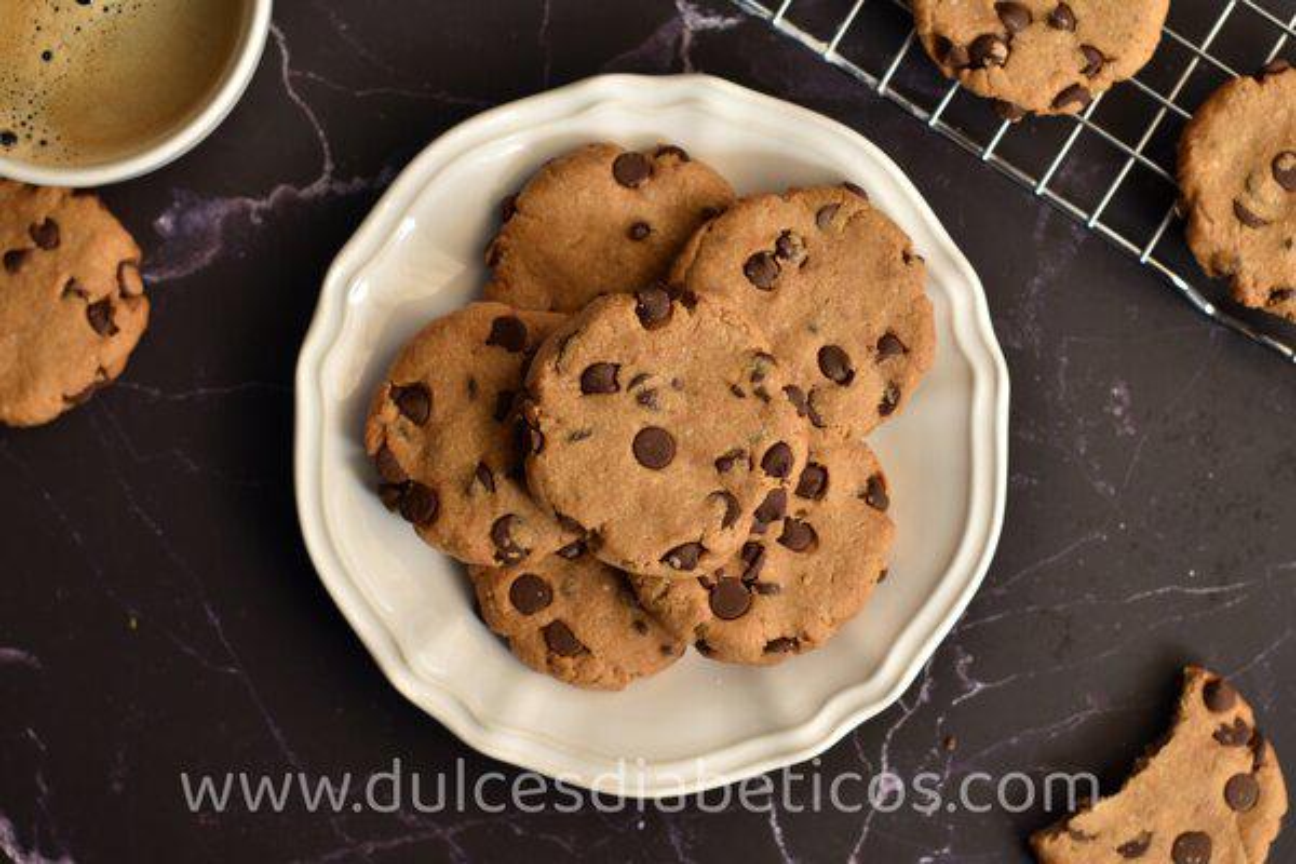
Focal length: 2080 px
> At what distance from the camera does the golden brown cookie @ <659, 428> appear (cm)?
51.1 centimeters.
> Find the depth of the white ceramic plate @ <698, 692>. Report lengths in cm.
55.3 centimeters.
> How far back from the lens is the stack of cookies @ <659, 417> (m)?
Somewhere near 0.513 meters.
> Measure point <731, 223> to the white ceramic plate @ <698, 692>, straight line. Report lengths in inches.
Somewhere around 4.9 inches.
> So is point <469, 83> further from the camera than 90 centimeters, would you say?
no
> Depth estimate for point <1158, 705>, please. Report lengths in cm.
I'd estimate 58.6 centimeters.
